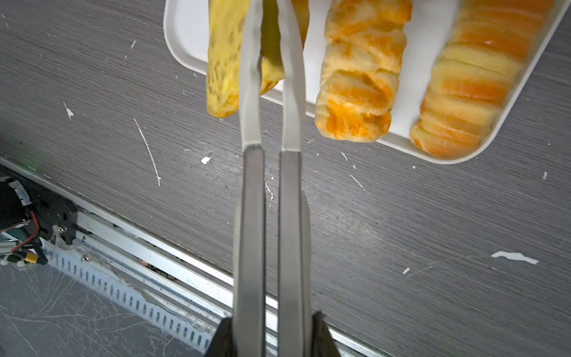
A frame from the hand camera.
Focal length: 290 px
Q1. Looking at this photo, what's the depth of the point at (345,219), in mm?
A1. 302 mm

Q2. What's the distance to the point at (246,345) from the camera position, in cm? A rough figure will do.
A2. 8 cm

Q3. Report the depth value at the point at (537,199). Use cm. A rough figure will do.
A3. 26 cm

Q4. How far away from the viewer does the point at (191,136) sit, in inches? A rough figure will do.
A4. 13 in

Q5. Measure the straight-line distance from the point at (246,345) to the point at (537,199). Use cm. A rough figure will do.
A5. 28 cm

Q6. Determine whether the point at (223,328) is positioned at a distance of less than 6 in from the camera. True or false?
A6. true

